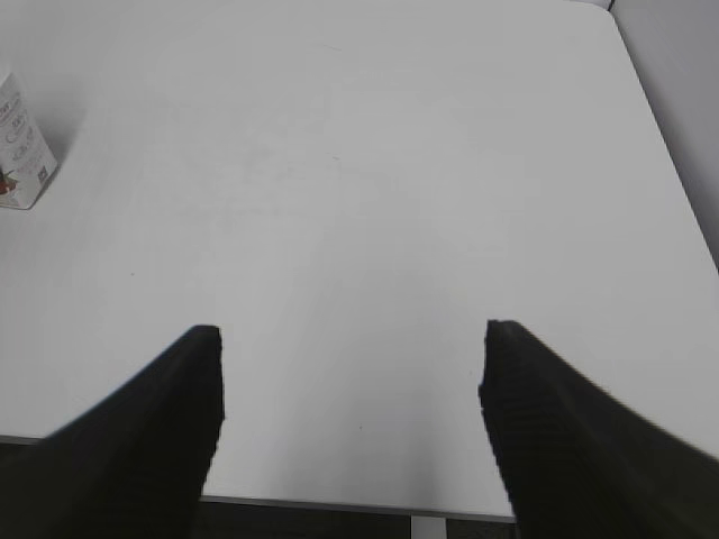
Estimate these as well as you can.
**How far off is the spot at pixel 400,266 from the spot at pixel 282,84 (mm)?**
About 236 mm

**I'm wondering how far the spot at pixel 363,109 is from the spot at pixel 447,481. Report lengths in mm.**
About 341 mm

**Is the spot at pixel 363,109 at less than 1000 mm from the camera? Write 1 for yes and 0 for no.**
1

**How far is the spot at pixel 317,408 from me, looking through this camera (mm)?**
About 350 mm

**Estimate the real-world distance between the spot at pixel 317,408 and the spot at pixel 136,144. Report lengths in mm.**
About 281 mm

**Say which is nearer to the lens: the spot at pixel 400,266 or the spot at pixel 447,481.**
The spot at pixel 447,481

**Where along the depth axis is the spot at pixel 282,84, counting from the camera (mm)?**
About 541 mm

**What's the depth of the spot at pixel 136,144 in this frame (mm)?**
About 475 mm

